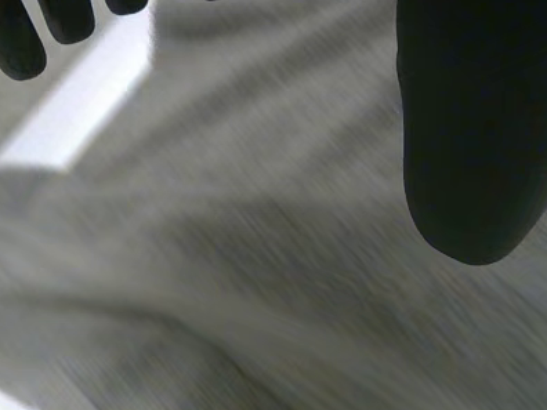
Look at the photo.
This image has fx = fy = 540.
Find which of the spot at (46, 37) and the spot at (141, 49) lies farther from the camera.
the spot at (46, 37)
Find the distance between the spot at (44, 112) and the camera. Answer in m.
0.614m
Find the distance between the spot at (127, 36) and the camera. Answer in m.
0.623m
